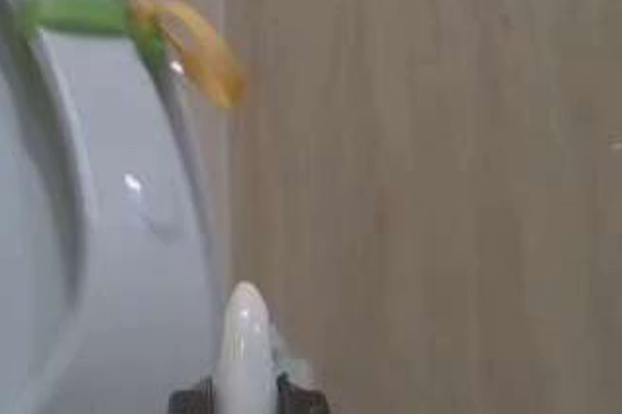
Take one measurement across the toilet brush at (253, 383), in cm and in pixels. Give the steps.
True size: about 2.0 cm
Endpoints: (212, 383), (277, 383)
Apparent size = 277 - 212 = 65 px
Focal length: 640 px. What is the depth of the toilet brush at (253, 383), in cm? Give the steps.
Distance from the camera = focal length * true size / apparent size = 640 * 2.0 / 65 = 19.7 cm
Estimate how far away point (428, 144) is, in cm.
65.9
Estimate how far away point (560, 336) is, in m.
0.527
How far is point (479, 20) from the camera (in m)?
0.627
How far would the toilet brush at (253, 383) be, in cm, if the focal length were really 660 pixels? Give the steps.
Distance from the camera = focal length * true size / apparent size = 660 * 2.0 / 65 = 20.3 cm
